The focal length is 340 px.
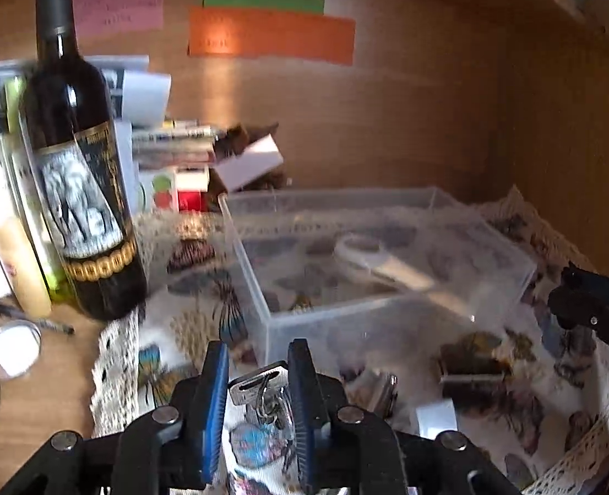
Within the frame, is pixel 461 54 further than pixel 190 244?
Yes

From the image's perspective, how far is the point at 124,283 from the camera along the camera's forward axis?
0.248 m

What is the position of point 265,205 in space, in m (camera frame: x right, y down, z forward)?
(-0.037, -0.040, 0.323)

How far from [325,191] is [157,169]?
0.158 m

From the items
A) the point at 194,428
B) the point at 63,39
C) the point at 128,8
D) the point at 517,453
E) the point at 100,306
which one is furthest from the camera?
the point at 128,8

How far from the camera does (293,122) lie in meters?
0.414

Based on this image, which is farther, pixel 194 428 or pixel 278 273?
pixel 278 273

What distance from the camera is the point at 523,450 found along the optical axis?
0.179 meters

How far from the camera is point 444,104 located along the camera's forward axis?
1.539 ft

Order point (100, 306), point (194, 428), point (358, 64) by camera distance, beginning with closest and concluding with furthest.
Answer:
point (194, 428)
point (100, 306)
point (358, 64)

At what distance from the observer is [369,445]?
2.48 inches

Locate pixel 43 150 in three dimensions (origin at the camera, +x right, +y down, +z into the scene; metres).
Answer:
(-0.164, -0.066, 0.164)

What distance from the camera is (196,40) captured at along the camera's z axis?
1.044 feet

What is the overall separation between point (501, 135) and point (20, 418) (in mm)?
740

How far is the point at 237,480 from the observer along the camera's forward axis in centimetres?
15.2

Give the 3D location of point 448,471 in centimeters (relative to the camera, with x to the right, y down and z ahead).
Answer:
(3.2, 4.6, 5.5)

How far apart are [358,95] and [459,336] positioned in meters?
0.323

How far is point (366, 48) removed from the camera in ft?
1.276

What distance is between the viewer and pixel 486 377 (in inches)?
9.15

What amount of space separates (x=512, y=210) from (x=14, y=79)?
2.195ft

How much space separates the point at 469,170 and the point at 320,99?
0.316 m

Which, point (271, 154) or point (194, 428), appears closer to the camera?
point (194, 428)

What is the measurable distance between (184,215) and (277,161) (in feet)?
0.386
